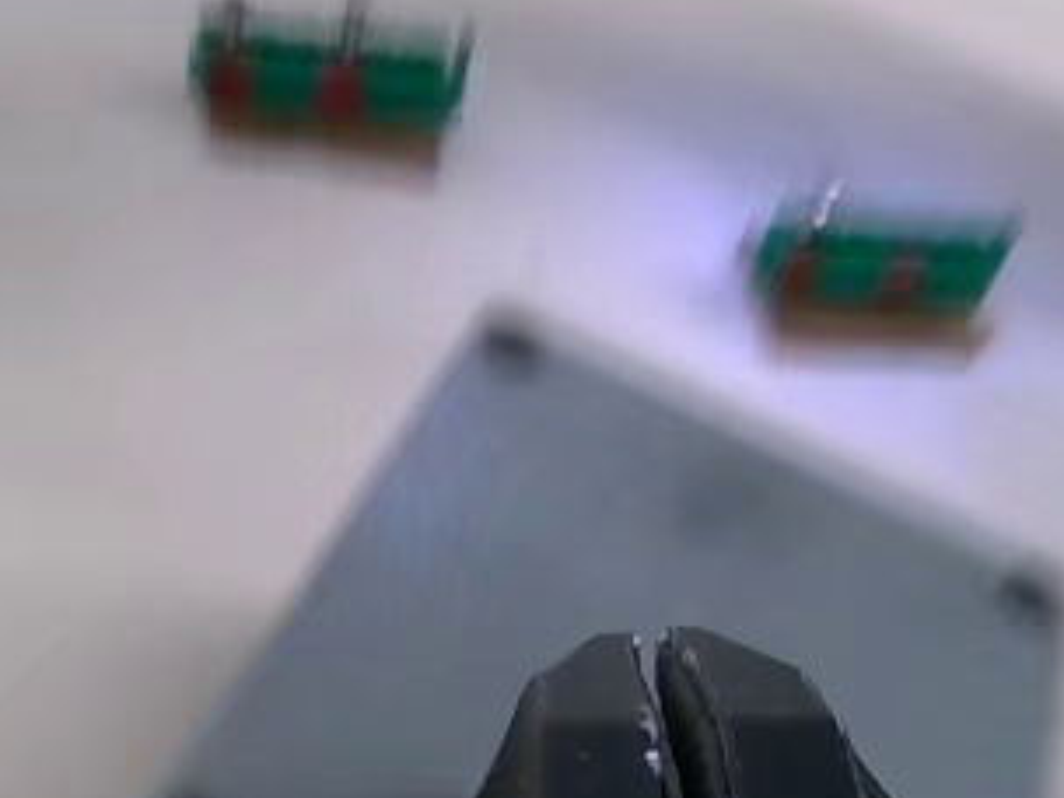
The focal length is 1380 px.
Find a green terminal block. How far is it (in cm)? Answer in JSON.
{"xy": [841, 271], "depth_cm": 25.2}
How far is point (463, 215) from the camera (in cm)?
25.4
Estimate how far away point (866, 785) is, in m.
0.072
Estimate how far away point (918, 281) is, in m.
0.257
